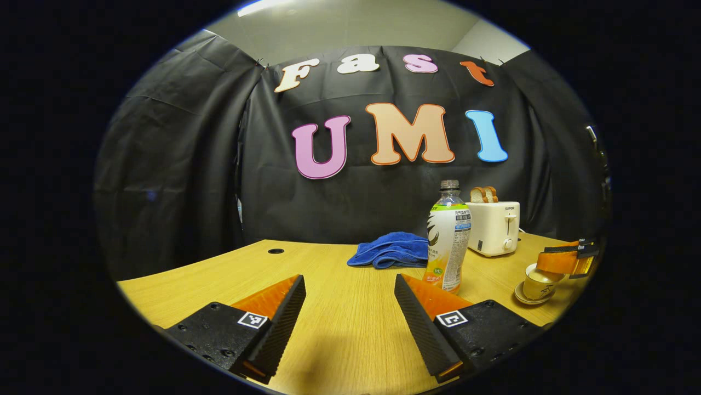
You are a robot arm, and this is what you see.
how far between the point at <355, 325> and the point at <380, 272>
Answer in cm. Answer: 20.2 cm.
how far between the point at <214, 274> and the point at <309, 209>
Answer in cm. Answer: 54.0 cm.
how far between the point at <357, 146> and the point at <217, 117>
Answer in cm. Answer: 73.4 cm.
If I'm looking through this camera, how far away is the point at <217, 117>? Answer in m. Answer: 0.574 m.
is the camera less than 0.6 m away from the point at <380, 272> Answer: Yes.
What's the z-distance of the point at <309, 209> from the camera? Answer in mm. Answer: 788 mm.
